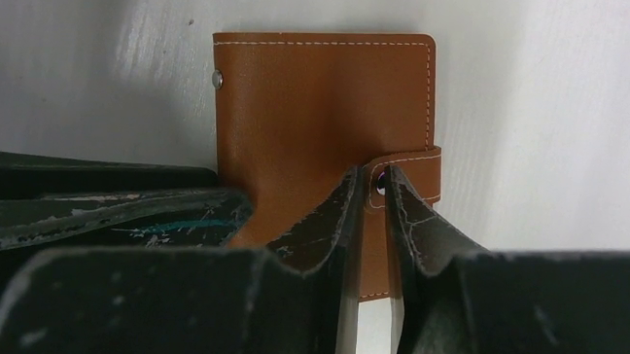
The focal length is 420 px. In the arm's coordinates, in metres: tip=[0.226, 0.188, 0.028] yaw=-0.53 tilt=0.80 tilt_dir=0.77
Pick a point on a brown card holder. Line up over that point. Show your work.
Brown card holder: at (326, 94)
Where the gripper would land: (370, 171)
Gap right in the image ≈ -0.015 m
Gap up in the image ≈ 0.027 m
Image right, in the arm's axes = (cos(yaw), sin(yaw)) = (cos(-0.53), sin(-0.53)) = (0.863, -0.506)
Image up, in the arm's axes = (-sin(yaw), cos(yaw)) = (0.506, 0.863)
Move = gap right × image right + gap up × image up = -0.015 × (0.863, -0.506) + 0.027 × (0.506, 0.863) = (0.001, 0.031) m
Target = tip + move = (0.226, 0.188) + (0.001, 0.031) = (0.227, 0.219) m
Distance to move = √(0.001² + 0.031²) = 0.031 m
Already lined up (within 0.02 m)? 0.031 ≥ 0.02, so no
